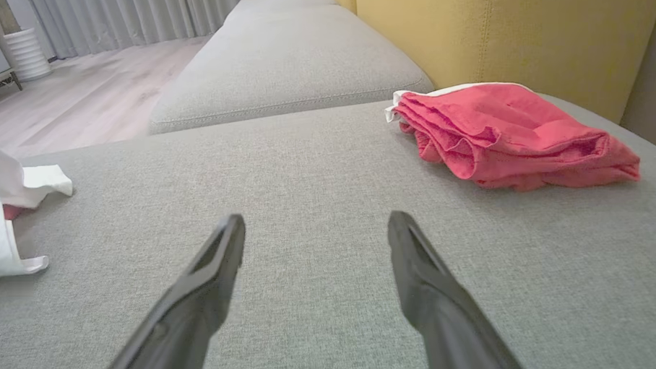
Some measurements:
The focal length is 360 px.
**Question:** What distance separates the point at x=86, y=157 from the camera?
**Answer:** 41.0 cm

**Question:** 92 cm — is the point at x=16, y=106 closer than that to the camera?
**Answer:** no

**Question:** Tell me whether the point at x=28, y=62 is closer to the camera than the point at x=112, y=352.
**Answer:** no

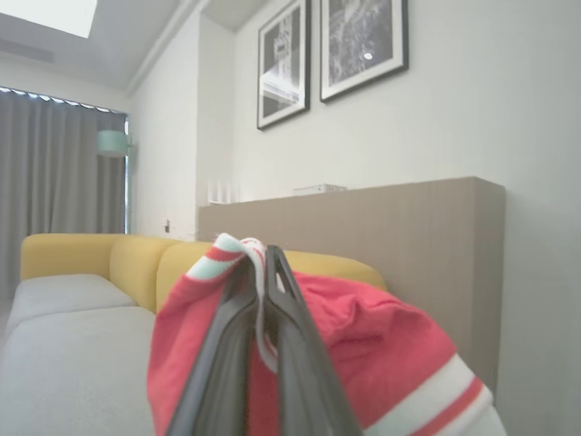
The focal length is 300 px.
**Question:** What distance separates the point at x=535, y=421 from the camera?
**Answer:** 81.1 cm

**Question:** 200 cm — is the point at x=77, y=56 closer than that to the camera?
**Answer:** no

**Question:** Tell me whether the point at x=2, y=402 is closer to the camera than the point at x=357, y=232.
**Answer:** yes

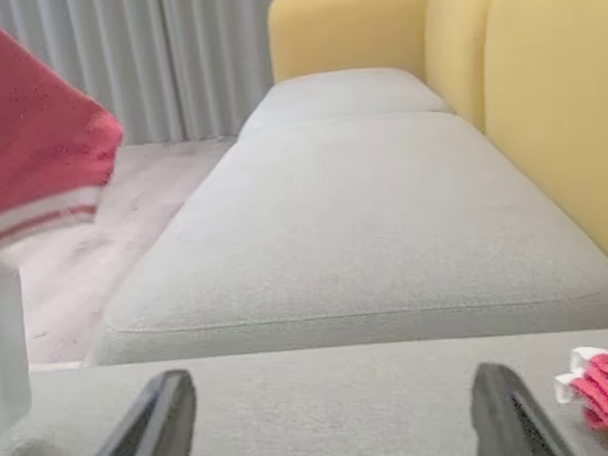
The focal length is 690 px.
**Question:** What distance separates the point at x=336, y=340 from the camera?
**Answer:** 64.5 cm

**Question:** 70 cm — is the point at x=491, y=148 closer than that to the camera?
**Answer:** no

**Question:** Tell me whether the point at x=290, y=453 is closer to the camera than the point at x=425, y=51.
**Answer:** yes

